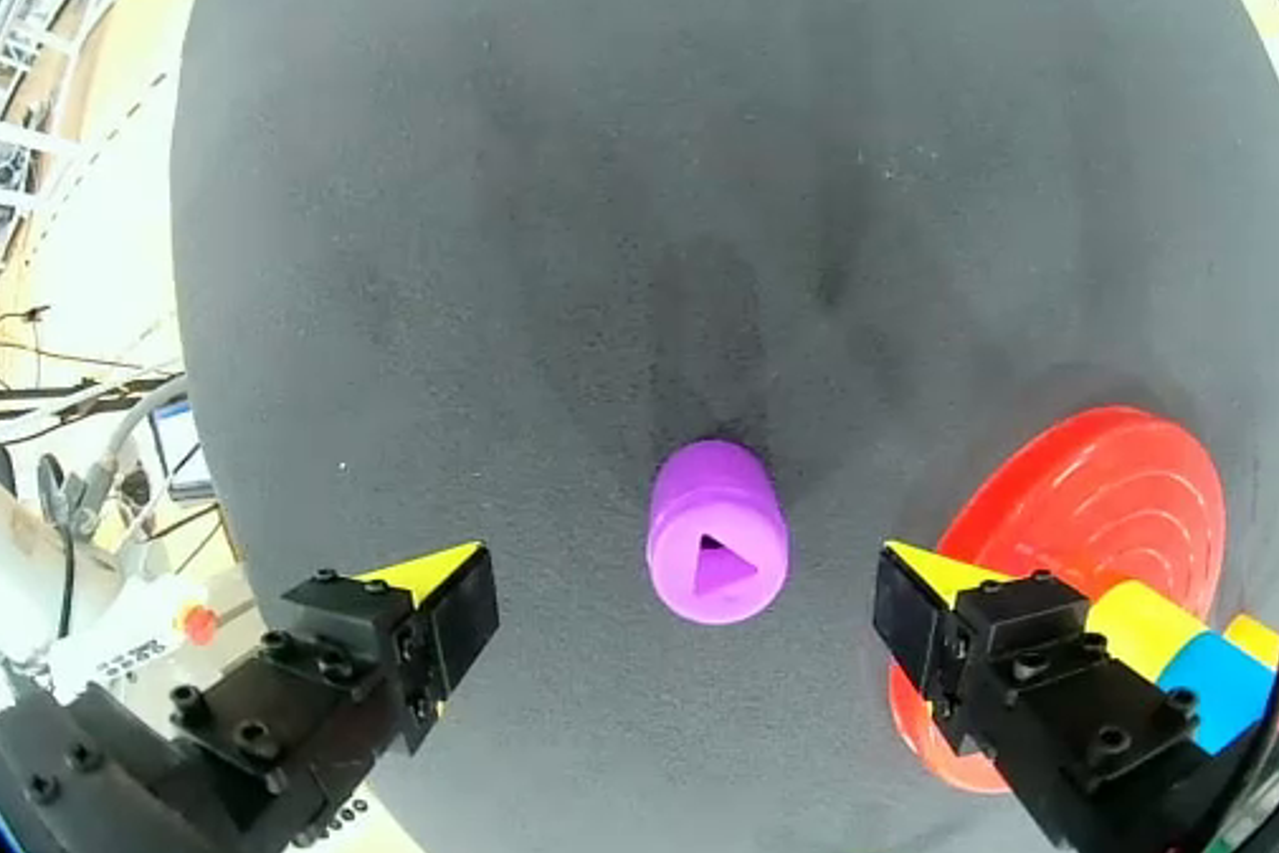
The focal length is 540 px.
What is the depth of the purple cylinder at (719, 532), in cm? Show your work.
Actual size ≈ 3.0 cm
Endpoints: (647, 532), (788, 532)
Size in pixels = 788 − 647 = 141 px
Distance = focal length × actual size / size in pixels = 540 × 3.0 / 141 = 11.5 cm
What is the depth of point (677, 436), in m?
0.157
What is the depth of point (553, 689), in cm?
16.1
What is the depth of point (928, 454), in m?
0.158
